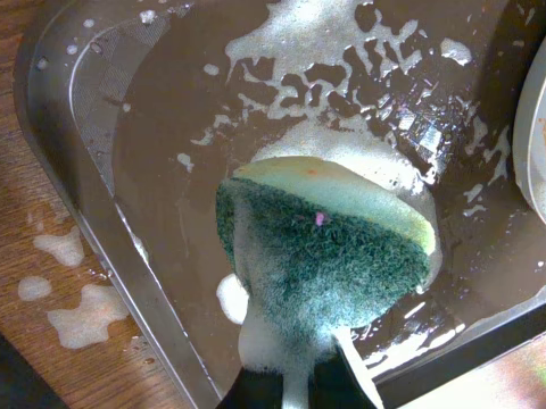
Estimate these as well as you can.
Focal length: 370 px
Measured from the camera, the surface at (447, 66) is 18.4 centimetres away.
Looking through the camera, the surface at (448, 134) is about 20.1 centimetres away.
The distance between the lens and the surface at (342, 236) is 7.8 centimetres.
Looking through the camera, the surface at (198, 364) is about 21.9 centimetres away.
